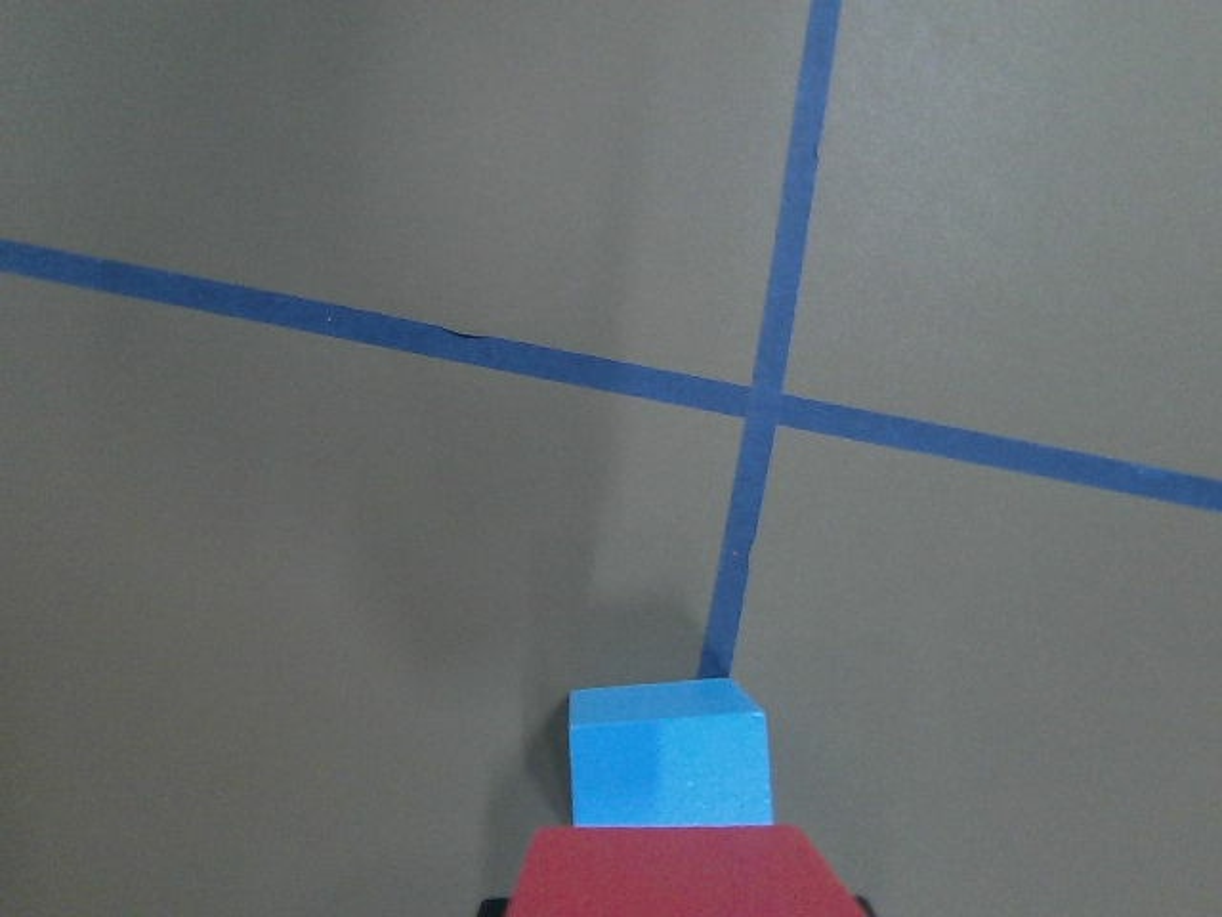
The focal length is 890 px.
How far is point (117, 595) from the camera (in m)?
0.263
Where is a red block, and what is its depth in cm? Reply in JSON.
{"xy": [760, 870], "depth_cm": 14.6}
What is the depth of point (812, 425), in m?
0.278
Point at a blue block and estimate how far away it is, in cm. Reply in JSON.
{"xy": [669, 755], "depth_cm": 22.2}
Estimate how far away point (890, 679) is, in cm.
27.5
